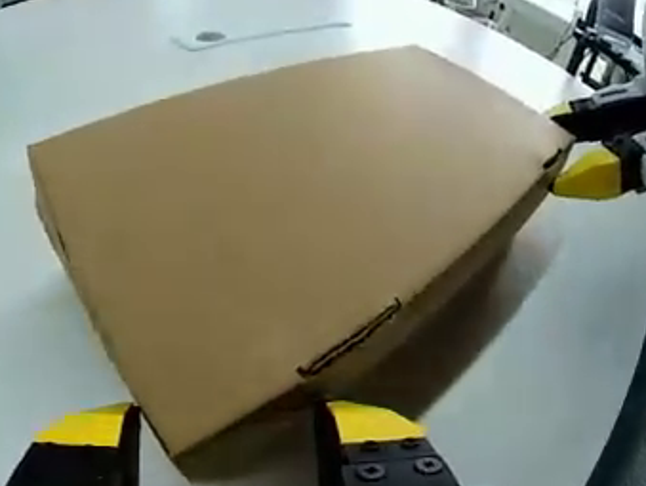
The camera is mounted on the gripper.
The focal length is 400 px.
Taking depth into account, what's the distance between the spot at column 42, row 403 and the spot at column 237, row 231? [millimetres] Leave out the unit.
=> 142
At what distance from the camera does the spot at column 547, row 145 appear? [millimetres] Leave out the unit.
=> 218
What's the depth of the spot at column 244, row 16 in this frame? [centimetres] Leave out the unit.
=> 56.1
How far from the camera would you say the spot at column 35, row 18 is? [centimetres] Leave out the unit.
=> 53.1
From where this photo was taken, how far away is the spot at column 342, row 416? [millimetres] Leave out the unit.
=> 104
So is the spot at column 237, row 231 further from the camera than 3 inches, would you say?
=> Yep
